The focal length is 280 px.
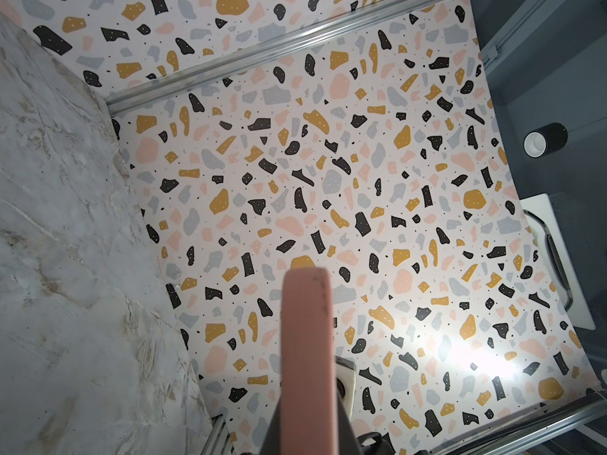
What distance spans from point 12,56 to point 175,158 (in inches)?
12.06

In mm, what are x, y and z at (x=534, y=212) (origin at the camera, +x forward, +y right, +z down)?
(2100, 1756, -103)

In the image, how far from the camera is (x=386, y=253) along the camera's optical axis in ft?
2.356

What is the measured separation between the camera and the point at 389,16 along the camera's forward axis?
29.14 inches

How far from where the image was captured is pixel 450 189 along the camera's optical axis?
0.756 metres

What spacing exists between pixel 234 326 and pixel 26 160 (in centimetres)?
46.6

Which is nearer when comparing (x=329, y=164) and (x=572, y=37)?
(x=329, y=164)

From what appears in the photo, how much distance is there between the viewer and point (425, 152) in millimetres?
754

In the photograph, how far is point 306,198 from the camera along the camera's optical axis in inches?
28.06

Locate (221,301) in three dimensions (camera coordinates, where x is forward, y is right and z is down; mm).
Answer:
(664, -199, 171)

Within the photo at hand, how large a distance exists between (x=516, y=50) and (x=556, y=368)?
2553 millimetres

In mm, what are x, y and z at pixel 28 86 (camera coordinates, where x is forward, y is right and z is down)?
(413, -391, -187)

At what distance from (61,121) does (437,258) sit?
824 mm

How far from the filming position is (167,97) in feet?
2.303

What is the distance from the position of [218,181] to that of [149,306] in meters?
0.316

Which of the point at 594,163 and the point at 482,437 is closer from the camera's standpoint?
the point at 482,437

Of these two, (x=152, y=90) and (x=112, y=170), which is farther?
(x=152, y=90)

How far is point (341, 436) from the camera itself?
66mm

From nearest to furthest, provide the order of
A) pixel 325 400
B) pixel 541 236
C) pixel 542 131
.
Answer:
1. pixel 325 400
2. pixel 542 131
3. pixel 541 236

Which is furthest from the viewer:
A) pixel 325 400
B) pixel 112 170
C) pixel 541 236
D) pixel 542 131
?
pixel 541 236

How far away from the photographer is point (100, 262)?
41.8 cm

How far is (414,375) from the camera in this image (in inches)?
26.78

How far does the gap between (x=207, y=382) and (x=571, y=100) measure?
10.761 ft
